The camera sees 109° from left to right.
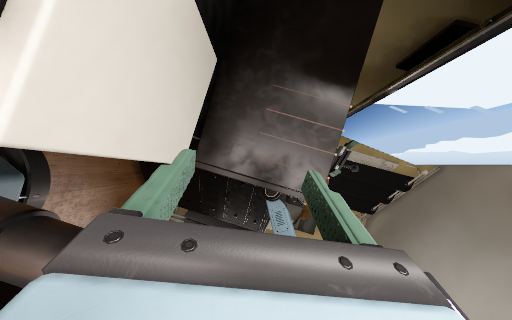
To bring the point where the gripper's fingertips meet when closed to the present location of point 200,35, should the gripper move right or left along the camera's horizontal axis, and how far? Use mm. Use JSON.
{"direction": "left", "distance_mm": 59}

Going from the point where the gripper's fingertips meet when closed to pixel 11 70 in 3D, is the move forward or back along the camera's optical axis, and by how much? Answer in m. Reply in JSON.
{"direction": "back", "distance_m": 0.075}

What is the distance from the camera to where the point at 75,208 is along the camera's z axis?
1.246 metres

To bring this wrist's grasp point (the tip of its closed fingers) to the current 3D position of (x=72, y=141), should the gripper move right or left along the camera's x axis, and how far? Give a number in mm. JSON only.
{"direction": "left", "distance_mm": 102}

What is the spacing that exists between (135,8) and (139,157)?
110 millimetres

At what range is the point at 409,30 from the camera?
1.810 ft

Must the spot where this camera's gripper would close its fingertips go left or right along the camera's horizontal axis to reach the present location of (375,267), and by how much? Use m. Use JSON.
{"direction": "right", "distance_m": 0.043}

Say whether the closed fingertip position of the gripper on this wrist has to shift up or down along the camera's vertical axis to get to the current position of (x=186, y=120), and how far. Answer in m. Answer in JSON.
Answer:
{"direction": "up", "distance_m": 0.059}

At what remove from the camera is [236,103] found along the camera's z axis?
34.3 cm

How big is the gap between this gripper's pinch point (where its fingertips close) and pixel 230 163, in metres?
0.200

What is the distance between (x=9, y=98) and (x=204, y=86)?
0.197 m

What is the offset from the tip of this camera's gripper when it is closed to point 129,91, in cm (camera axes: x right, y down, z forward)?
(-8.9, -5.9, -1.8)

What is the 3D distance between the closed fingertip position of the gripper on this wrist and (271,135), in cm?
19.9

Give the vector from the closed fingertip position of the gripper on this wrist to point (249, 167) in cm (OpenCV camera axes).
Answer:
(-0.9, 0.5, 19.3)

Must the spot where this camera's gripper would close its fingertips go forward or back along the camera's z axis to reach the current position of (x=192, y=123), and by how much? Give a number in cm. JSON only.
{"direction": "forward", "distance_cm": 10.1}

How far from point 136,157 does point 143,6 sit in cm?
11.3

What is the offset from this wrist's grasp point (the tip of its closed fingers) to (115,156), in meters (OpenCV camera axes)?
(-0.103, -0.012, -0.012)

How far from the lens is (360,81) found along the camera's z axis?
87.4 centimetres

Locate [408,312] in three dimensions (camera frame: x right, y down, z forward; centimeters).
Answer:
(4.1, 4.1, 5.0)

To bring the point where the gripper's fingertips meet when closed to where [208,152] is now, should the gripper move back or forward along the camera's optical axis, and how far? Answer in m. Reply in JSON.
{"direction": "forward", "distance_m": 0.196}
